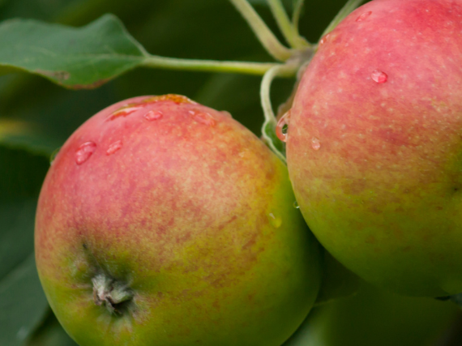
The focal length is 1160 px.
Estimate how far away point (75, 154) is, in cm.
27.2
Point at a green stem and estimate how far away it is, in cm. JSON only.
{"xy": [208, 65], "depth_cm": 29.7}
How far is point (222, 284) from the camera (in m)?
0.257
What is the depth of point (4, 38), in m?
0.320
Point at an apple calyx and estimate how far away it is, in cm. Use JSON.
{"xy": [112, 294], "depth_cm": 26.1}
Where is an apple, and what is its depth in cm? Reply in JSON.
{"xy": [432, 143], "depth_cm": 24.4}
